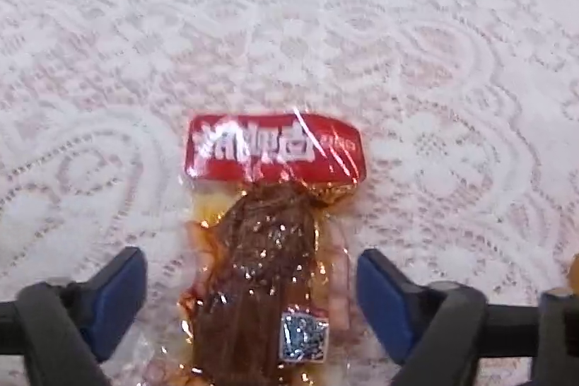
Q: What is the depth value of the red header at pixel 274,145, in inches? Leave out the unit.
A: 7.5
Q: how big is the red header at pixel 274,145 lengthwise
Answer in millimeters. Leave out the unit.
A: 64
